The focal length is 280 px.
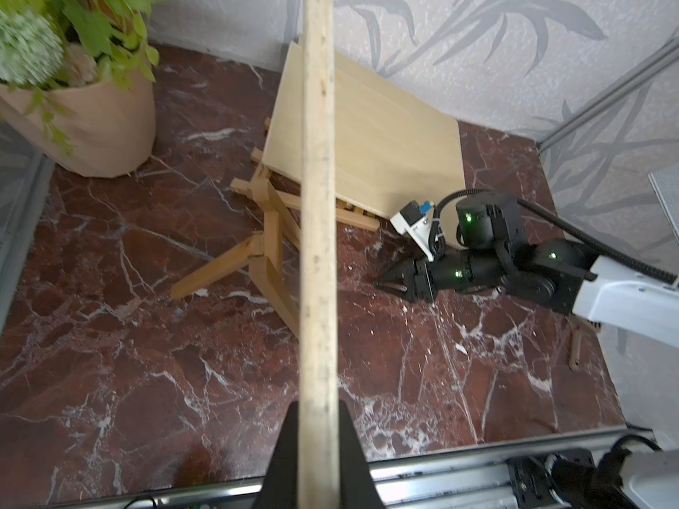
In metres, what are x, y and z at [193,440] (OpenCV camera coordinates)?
(-0.195, 0.231, 0.366)

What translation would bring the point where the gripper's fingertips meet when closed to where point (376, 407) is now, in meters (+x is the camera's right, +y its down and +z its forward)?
(0.065, 0.184, 0.377)

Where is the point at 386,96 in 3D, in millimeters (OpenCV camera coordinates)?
(103, -333, 648)

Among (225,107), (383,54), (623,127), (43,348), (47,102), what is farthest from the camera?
(623,127)

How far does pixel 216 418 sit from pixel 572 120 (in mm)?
1115

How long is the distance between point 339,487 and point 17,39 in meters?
0.337

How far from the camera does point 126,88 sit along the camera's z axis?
1.006 feet

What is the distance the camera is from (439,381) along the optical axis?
0.531 m

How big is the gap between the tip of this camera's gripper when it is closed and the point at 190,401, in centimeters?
37.2

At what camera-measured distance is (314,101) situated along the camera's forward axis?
0.254 feet

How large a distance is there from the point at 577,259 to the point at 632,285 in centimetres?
5.4

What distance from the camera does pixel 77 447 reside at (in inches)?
12.62

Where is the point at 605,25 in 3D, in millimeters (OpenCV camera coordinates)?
(553, -451, 642)

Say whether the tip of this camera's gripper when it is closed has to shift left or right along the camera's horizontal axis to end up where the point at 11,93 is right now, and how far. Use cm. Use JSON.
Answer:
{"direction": "left", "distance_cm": 28.8}

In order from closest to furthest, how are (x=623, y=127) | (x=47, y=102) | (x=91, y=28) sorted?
(x=91, y=28) → (x=47, y=102) → (x=623, y=127)

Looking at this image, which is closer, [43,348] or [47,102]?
[47,102]

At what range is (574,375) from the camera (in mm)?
658

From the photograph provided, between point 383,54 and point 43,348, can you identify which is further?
point 383,54

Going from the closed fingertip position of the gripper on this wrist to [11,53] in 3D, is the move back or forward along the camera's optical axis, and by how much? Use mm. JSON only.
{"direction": "forward", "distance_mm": 98}

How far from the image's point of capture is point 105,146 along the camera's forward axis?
0.353m

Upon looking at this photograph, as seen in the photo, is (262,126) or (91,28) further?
(262,126)

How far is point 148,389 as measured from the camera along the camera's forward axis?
14.32 inches

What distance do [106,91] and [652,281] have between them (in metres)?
0.603

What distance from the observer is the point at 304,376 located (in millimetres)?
68

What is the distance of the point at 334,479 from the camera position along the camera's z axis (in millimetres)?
64

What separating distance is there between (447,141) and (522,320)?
1.376 feet

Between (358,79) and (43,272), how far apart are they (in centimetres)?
63.4
